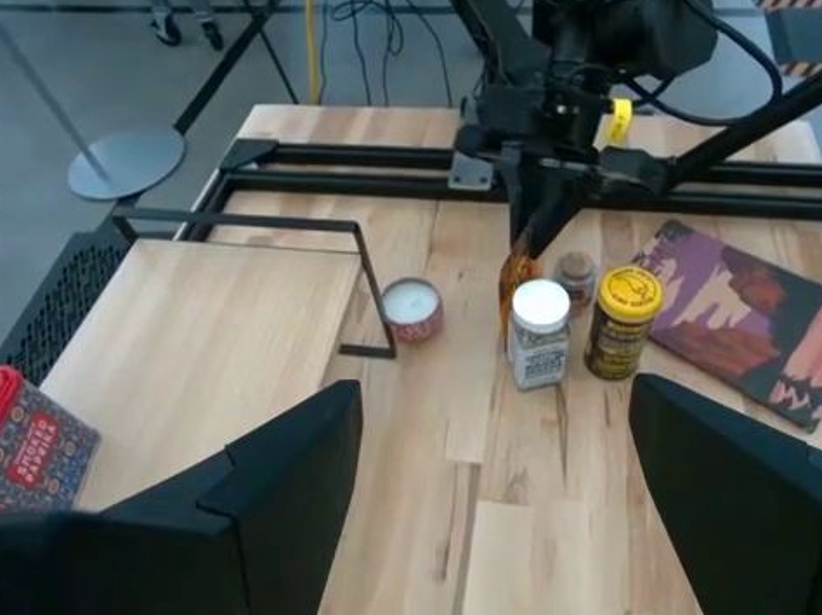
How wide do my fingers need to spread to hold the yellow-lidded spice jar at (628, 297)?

about 1.7 in

